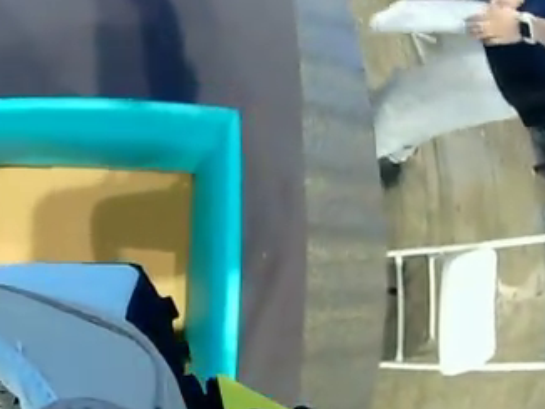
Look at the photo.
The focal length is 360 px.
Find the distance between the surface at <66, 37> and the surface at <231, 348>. roughly 38.7cm
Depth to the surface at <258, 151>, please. roughly 39.8cm
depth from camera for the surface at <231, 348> roughly 21.2cm
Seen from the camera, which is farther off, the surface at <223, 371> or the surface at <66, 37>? the surface at <66, 37>
